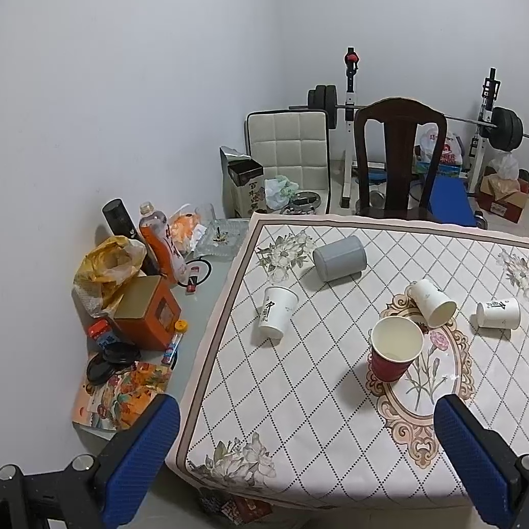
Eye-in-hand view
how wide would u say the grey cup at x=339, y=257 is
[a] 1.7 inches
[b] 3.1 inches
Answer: b
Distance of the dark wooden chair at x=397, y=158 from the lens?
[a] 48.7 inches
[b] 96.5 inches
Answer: a
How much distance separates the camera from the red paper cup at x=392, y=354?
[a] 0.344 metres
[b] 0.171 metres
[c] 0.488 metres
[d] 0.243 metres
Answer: c
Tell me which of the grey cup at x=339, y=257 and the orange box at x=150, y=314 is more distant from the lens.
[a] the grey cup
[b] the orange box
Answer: a
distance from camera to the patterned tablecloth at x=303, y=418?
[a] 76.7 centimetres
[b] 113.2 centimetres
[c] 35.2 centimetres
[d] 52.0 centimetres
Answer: d
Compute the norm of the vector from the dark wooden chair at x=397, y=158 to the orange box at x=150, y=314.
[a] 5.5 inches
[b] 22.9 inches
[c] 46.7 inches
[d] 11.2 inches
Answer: c
